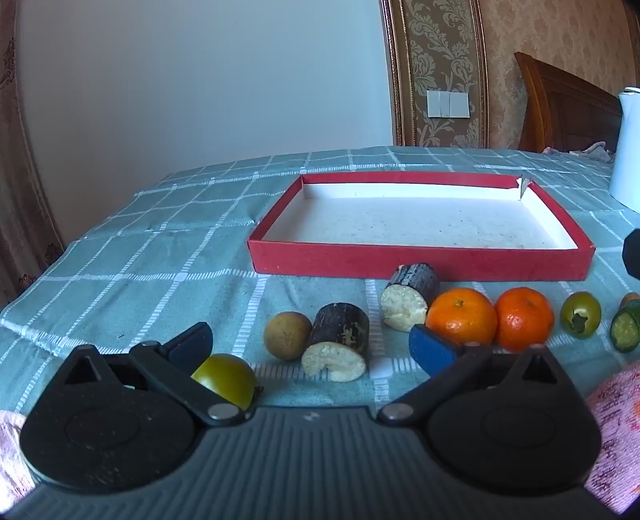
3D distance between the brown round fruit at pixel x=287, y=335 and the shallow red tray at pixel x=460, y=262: 13.8 cm
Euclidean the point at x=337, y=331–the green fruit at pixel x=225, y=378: 6.3 cm
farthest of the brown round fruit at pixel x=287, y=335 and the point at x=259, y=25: the point at x=259, y=25
